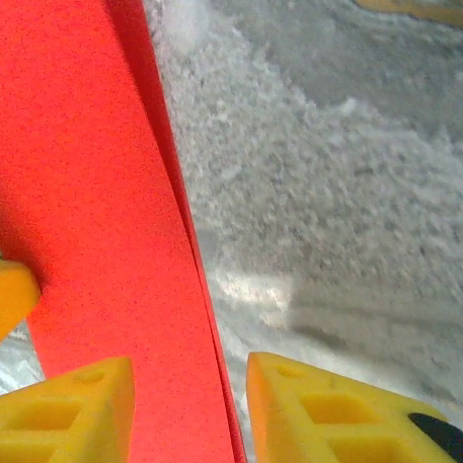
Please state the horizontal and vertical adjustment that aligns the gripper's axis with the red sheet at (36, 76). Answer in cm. 4.4 left; 6.2 up
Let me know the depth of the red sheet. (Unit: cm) 11.4
